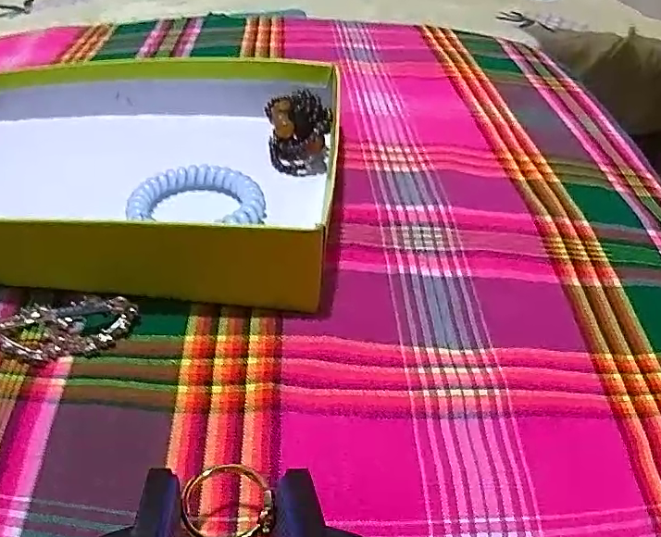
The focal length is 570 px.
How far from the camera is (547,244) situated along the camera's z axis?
0.765 feet

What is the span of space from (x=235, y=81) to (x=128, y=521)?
0.228 metres

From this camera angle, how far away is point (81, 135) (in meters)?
0.277

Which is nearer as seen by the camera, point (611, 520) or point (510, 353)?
point (611, 520)

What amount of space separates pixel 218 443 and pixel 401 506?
52 mm

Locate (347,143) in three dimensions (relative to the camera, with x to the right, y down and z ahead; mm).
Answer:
(10, -64, 286)

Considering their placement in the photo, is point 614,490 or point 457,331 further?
point 457,331

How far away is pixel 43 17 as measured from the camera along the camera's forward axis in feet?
2.517

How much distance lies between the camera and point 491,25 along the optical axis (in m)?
0.780

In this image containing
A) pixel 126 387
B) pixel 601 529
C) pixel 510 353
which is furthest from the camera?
pixel 510 353

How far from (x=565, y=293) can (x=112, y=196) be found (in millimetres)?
191

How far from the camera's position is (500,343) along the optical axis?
187 mm

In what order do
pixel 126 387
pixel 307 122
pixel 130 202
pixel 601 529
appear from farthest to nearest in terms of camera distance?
pixel 307 122
pixel 130 202
pixel 126 387
pixel 601 529

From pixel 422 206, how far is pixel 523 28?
70.4 cm

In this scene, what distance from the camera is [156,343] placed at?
0.173 meters

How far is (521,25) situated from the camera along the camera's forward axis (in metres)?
0.804

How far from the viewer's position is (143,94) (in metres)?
0.290

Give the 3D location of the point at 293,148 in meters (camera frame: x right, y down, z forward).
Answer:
(-0.015, -0.055, 0.256)

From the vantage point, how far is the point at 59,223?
6.43 inches

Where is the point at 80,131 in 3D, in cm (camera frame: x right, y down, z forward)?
(-13.1, -7.8, 28.1)

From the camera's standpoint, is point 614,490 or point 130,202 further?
point 130,202

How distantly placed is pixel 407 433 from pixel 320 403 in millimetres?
27

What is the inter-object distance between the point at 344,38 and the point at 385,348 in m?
0.315
